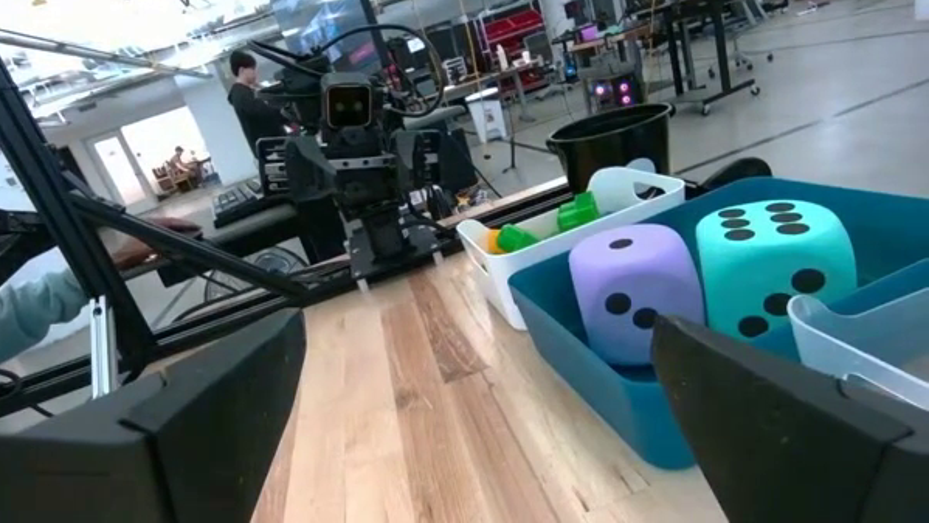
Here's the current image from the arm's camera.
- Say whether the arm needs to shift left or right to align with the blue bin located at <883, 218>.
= right
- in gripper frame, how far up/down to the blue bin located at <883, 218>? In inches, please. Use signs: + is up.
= -1.8
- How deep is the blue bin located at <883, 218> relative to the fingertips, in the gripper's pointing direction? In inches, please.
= 9.1
